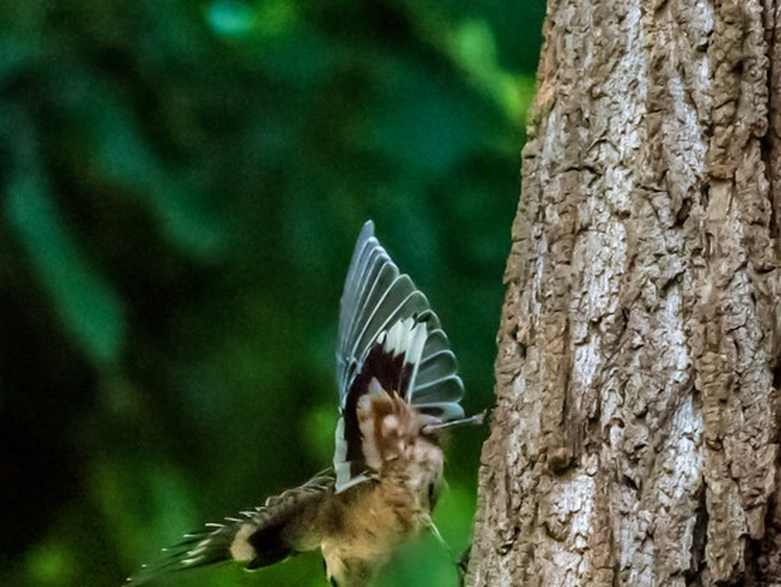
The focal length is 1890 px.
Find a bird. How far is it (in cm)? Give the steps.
Pixel: (364, 446)
Opposite edges: (258, 569), (427, 302)
Apparent size = sqrt((427 - 258)**2 + (569 - 302)**2) = 316 px
Actual size ~ 12.3 cm
Distance from the camera = focal length * actual size / apparent size = 1890 * 12.3 / 316 = 73.6 cm
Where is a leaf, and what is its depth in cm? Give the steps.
Pixel: (64, 263)
Opposite edges: (19, 155), (112, 361)
Apparent size = sqrt((112 - 19)**2 + (361 - 155)**2) = 226 px
Actual size ~ 10.4 cm
Distance from the camera = focal length * actual size / apparent size = 1890 * 10.4 / 226 = 87.0 cm
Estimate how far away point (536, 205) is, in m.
0.63
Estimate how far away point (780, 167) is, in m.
0.60
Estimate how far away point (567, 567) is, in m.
0.60
